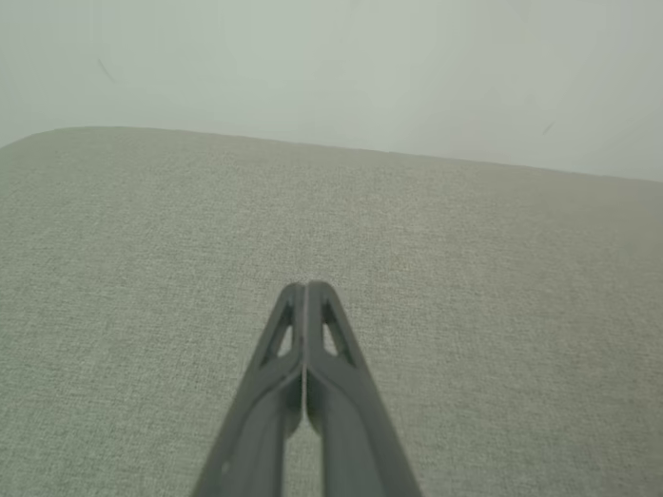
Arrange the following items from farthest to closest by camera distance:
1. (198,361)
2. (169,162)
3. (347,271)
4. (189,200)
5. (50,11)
(50,11) > (169,162) > (189,200) > (347,271) > (198,361)

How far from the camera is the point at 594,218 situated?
376mm

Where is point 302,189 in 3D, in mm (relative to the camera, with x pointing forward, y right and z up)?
(365, -24, 46)

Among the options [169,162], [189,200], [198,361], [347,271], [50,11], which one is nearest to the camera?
[198,361]

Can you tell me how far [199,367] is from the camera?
0.693ft

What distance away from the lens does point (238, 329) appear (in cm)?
23.1

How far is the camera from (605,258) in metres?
0.321

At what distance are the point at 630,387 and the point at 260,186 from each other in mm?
268

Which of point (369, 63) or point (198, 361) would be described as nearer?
point (198, 361)

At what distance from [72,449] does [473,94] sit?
60.1cm

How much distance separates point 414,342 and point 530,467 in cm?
7.5

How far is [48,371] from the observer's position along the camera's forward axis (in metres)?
0.201

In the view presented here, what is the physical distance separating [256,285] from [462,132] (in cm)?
47.9

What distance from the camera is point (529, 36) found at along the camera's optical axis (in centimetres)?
59.0

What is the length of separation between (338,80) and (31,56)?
1.338ft

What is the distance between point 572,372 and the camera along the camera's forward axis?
9.12 inches

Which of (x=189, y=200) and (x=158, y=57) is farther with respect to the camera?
(x=158, y=57)

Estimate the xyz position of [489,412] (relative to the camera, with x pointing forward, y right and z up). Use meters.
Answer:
(0.208, 0.071, -0.074)

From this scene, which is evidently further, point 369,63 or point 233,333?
point 369,63

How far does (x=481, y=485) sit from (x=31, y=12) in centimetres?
71.1

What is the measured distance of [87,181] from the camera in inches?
14.00

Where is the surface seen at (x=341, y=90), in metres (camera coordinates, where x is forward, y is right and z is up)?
(0.621, 0.011, 0.205)

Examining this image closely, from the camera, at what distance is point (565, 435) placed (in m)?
0.204
